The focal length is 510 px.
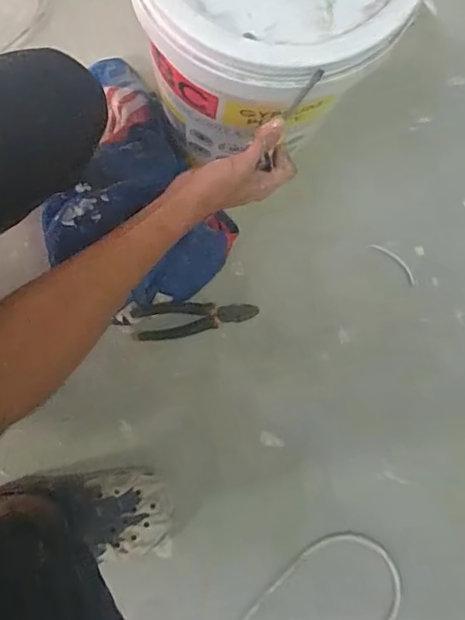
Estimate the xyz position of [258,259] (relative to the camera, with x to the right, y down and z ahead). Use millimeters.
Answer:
(34, -83, 821)

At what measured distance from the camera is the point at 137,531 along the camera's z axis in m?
0.716

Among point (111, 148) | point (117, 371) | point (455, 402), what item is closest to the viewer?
point (111, 148)

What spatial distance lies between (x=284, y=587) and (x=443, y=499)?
0.261m

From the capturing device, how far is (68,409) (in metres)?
0.753

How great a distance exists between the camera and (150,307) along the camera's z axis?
30.84 inches

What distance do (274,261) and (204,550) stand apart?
43.4cm

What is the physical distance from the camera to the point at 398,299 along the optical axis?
2.772ft

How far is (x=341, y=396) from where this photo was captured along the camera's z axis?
32.78 inches

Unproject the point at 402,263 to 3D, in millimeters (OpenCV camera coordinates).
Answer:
(261, -78, 850)

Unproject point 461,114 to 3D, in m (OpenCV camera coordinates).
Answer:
(0.382, -0.337, 0.897)

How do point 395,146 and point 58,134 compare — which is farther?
point 395,146

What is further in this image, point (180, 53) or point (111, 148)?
point (111, 148)

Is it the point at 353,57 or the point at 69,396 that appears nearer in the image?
the point at 353,57

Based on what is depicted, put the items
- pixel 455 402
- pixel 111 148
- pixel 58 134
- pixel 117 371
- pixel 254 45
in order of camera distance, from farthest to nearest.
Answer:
pixel 455 402, pixel 117 371, pixel 111 148, pixel 58 134, pixel 254 45

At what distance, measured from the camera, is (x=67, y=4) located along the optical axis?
2.707 feet

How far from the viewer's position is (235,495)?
79.6cm

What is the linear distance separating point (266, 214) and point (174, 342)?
0.249m

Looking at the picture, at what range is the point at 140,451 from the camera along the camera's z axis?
0.781 m

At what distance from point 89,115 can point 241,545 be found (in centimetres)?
62.1

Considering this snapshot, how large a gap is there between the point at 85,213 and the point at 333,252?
1.301 ft

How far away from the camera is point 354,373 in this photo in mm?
849

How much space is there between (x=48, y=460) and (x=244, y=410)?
0.981ft
